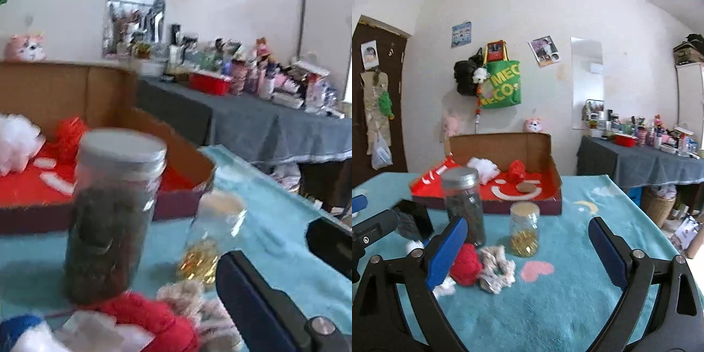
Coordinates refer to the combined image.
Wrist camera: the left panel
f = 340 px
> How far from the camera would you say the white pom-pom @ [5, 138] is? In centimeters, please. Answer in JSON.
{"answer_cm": 38.3}
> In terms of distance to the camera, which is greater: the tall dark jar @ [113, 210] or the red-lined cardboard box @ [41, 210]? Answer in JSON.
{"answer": "red-lined cardboard box"}
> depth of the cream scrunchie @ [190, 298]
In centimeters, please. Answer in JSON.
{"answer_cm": 24.4}
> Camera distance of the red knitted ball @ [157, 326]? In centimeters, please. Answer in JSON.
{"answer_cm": 20.6}
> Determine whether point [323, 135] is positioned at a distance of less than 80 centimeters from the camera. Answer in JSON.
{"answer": false}
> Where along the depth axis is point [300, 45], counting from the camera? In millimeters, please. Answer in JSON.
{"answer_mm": 2026}
